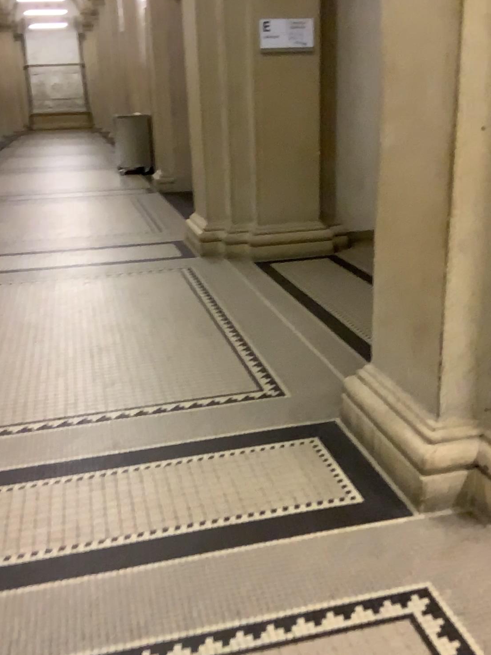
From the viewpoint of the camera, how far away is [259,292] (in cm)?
477

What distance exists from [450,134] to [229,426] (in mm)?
1473

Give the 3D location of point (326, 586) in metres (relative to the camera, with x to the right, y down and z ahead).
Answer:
(0.23, 0.72, 1.96)

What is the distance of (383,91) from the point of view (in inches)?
87.3

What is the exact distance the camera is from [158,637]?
1792 mm

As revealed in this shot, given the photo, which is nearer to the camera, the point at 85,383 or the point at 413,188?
the point at 413,188

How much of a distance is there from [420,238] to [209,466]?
1.13 m

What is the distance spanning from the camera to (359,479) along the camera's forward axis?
8.17 feet

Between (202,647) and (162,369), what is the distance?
193 cm

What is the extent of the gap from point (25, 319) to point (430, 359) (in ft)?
9.53

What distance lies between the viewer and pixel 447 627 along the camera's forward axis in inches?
70.4

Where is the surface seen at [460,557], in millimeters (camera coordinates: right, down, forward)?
(628, 670, 2054)

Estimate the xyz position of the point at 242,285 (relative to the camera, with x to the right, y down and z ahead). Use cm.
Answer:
(-2, -29, 493)

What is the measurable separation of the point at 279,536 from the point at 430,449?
549 mm

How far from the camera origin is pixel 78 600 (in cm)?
193

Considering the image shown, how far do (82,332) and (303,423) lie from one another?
1.74 meters

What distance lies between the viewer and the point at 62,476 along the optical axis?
2.60m

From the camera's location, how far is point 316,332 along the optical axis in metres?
3.97

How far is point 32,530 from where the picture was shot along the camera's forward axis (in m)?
2.27
